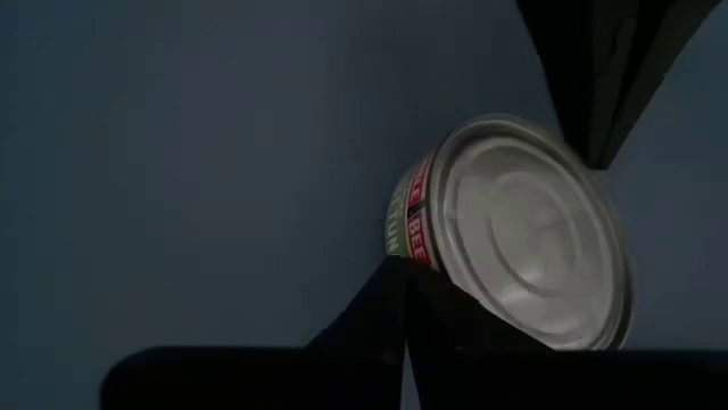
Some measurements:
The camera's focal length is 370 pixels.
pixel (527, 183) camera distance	12.6 cm
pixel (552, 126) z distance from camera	17.5 cm
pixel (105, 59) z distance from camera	15.5 cm
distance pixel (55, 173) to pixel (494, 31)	20.2 cm
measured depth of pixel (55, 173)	14.1 cm
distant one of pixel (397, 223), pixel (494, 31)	pixel (494, 31)
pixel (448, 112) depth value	17.0 cm
